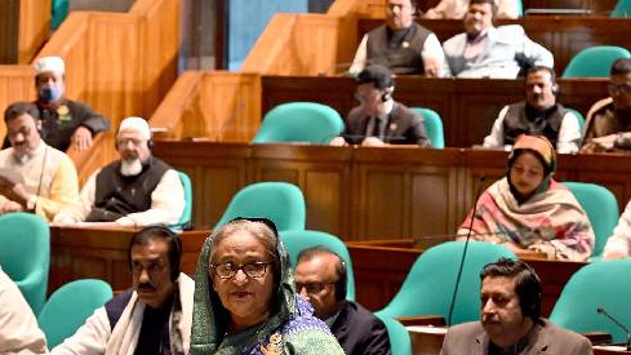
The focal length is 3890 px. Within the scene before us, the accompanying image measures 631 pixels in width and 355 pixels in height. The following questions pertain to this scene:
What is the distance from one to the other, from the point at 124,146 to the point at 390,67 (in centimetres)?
334

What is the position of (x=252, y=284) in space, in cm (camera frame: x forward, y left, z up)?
(550, 9, -15)

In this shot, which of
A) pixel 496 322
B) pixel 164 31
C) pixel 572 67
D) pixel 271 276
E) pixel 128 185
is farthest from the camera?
pixel 164 31

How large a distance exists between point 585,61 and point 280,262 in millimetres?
10795

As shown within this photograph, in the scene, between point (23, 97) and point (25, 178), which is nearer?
point (25, 178)

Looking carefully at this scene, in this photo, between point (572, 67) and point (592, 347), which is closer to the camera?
point (592, 347)

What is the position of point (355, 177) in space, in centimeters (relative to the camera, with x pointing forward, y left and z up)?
(1443, -15, 0)

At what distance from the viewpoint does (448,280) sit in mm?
10679

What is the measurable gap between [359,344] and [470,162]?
16.7 feet

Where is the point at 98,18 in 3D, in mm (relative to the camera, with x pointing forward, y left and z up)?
(18711, 1042, 763)

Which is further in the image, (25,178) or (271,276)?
(25,178)

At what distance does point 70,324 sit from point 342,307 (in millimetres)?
1519

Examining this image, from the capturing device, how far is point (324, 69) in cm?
1837

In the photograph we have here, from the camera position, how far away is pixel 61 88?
1595 centimetres

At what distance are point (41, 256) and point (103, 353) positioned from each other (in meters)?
2.65

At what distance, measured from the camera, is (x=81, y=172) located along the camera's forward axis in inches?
656

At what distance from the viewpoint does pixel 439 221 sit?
46.1 ft

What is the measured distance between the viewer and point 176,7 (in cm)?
1979

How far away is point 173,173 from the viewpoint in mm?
13554

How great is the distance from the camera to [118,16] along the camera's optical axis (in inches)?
749

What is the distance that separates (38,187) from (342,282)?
5285mm

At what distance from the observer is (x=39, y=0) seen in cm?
1902

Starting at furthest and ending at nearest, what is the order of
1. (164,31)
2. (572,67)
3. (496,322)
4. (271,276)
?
(164,31), (572,67), (496,322), (271,276)
